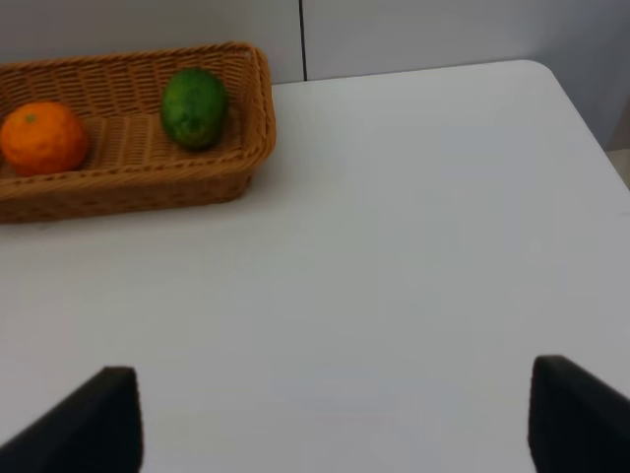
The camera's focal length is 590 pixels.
The green lime-like fruit at pixel (193, 112) should sit in the middle of the final image. Adding canvas is not allowed, only trimming: which side, right or left?
Options: left | right
Answer:
right
Rotate the picture so its right edge becomes the top. Is the orange at pixel (44, 140) now below or above the green lime-like fruit at pixel (193, 112)?
Options: above | below
Answer:
below
With 12 o'clock as straight ahead, which is closer to the direction of the orange at pixel (44, 140) for a viewer in front of the camera looking back at it: 9 o'clock or 3 o'clock?
Options: 3 o'clock | 9 o'clock
Answer:
3 o'clock
